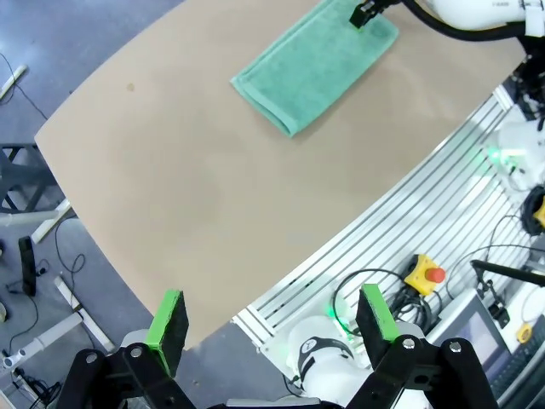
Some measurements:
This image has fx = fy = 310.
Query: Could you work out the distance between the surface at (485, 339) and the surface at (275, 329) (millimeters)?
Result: Approximately 626 millimeters
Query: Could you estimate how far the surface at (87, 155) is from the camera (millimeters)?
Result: Approximately 561 millimeters
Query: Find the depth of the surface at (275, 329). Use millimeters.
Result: Approximately 731 millimeters
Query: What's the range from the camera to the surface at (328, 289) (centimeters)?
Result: Approximately 73.2 centimeters
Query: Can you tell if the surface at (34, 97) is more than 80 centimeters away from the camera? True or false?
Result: True
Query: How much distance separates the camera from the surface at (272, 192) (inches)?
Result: Approximately 22.8 inches
